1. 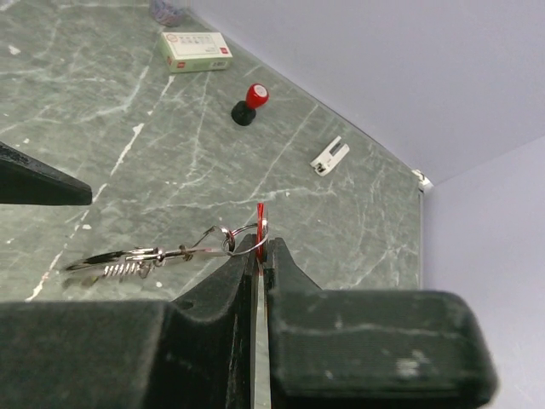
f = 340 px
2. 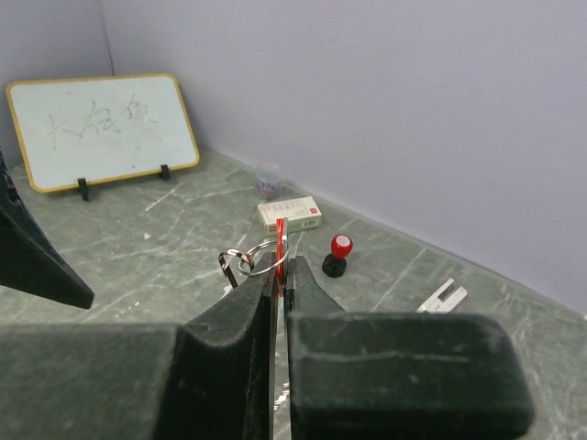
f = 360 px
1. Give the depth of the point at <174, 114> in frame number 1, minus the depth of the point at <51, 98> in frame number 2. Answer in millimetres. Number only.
-129
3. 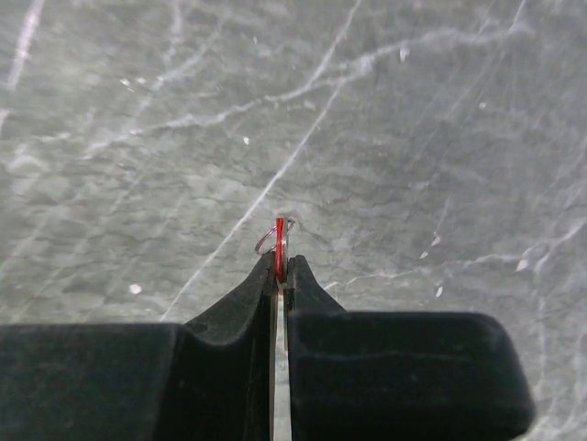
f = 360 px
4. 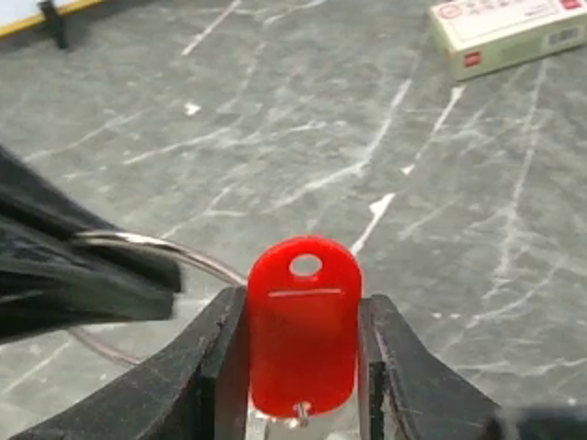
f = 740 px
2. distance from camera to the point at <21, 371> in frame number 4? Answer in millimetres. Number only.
472
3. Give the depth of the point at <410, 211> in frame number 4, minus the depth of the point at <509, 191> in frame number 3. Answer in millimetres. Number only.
209
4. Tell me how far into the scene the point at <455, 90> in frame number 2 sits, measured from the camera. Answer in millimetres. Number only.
552
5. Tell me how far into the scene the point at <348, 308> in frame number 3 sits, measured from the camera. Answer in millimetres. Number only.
272
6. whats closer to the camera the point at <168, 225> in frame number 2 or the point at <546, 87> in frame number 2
point at <546, 87> in frame number 2
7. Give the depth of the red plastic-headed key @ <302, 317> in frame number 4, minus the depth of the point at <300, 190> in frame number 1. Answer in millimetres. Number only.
-470
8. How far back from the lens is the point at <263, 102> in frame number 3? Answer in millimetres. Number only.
265
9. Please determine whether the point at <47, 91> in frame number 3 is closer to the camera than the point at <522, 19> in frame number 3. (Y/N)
Y
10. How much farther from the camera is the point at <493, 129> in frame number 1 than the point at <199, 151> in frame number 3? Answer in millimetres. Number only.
437
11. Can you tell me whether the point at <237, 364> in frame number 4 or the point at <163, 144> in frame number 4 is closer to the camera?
point at <237, 364> in frame number 4
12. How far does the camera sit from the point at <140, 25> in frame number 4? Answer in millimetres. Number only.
651
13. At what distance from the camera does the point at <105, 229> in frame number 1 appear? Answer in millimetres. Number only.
416
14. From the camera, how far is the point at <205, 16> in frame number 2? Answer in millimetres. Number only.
666
